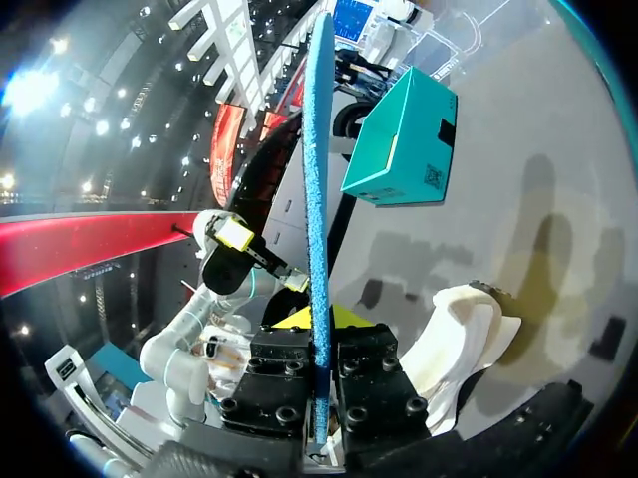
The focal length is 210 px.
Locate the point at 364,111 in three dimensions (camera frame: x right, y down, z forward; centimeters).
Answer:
(58.3, -169.6, 266.2)

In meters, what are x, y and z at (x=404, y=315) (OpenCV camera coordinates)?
(0.166, 0.177, 0.387)

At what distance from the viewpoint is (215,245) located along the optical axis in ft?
0.92

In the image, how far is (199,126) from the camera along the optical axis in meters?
5.51

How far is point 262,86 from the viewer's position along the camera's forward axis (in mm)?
6195

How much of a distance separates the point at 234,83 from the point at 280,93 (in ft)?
5.73

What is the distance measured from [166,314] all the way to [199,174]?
5349 millimetres

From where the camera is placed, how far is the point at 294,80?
20.654 feet

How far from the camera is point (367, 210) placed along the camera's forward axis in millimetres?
812

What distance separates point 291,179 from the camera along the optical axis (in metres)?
2.57

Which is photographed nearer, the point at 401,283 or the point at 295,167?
the point at 401,283

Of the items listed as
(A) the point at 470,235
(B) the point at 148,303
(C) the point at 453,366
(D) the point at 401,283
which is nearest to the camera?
(C) the point at 453,366

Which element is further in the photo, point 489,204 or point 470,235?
point 470,235

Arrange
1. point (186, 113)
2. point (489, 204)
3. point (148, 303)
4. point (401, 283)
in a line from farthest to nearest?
point (148, 303) > point (186, 113) > point (401, 283) > point (489, 204)

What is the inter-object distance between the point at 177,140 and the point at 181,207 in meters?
2.35

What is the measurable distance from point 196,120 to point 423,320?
7485 millimetres

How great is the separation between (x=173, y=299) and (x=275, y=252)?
20.814 ft

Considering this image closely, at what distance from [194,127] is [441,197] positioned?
7362 millimetres

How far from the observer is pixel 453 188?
1.173 ft

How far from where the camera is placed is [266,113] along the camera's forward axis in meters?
6.37

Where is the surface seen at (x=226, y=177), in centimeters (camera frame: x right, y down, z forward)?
(-320.6, -170.8, 636.2)

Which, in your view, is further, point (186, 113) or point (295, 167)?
point (186, 113)

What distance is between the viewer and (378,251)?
24.02 inches
